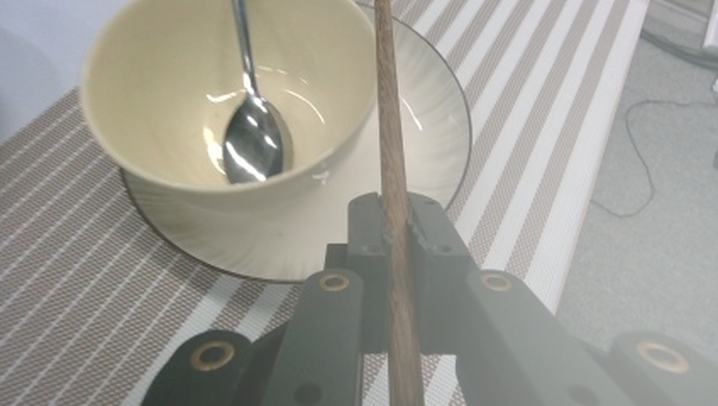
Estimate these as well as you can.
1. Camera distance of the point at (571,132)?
~9.4 in
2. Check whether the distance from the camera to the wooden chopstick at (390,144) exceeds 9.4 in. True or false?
false
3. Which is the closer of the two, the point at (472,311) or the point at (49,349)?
the point at (472,311)
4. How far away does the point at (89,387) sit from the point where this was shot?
~6.3 in
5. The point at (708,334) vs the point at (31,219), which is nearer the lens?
the point at (31,219)
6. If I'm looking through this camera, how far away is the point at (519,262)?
~7.8 in
